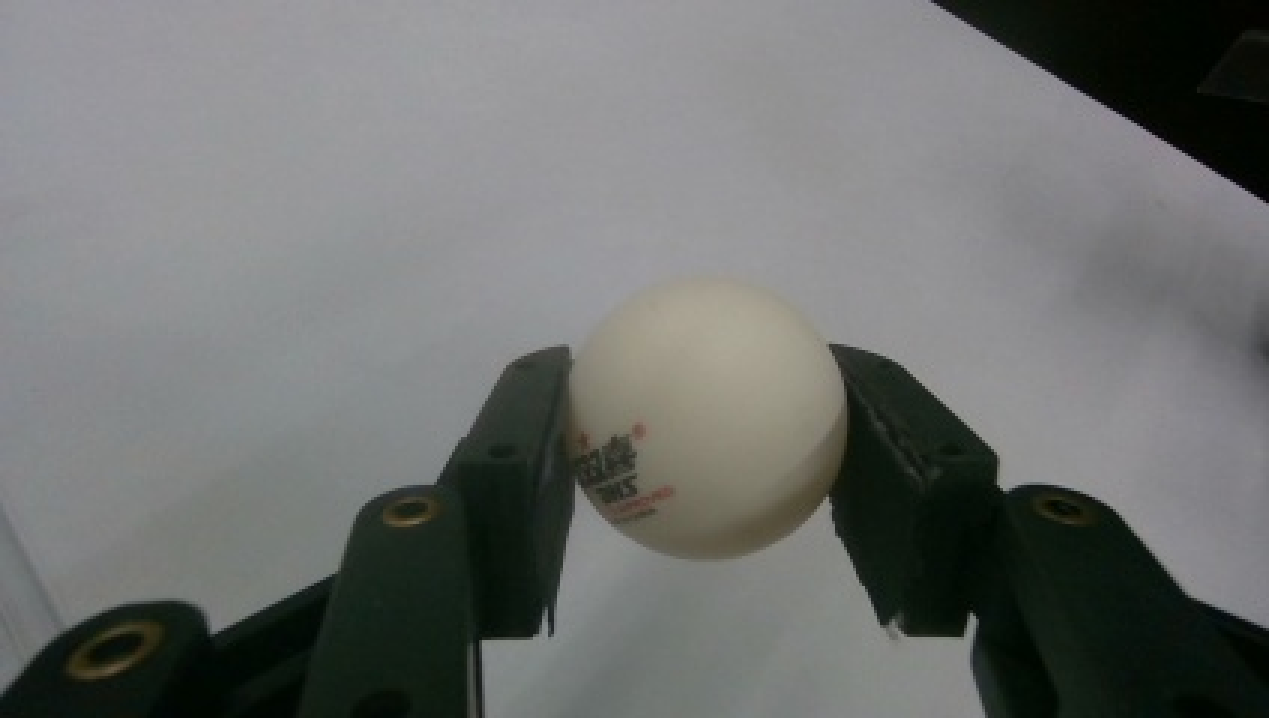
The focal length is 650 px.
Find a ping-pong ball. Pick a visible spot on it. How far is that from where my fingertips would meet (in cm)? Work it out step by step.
Where the fingertips would meet: at (690, 402), depth ~ 11.4 cm
Ping-pong ball: at (707, 390), depth ~ 7.1 cm
Ahead = object depth - fingertip depth = 7.1 - 11.4 = -4.3 cm
Right of the fingertips ~ -0.2 cm
Down from the fingertips ~ -0.4 cm
Distance = sqrt(ahead**2 + right**2 + down**2) = sqrt((-4.3)**2 + (-0.2)**2 + (-0.4)**2) = 4.3 cm
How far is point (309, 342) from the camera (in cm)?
19.8
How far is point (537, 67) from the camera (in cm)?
30.6
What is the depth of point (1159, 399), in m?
0.281
